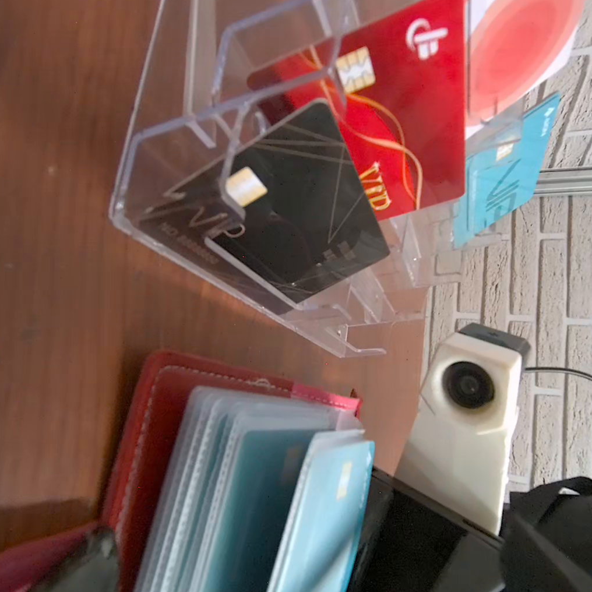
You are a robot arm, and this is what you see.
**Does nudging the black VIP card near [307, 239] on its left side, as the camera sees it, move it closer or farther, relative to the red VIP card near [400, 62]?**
closer

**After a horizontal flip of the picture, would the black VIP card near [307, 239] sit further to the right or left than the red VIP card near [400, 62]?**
right

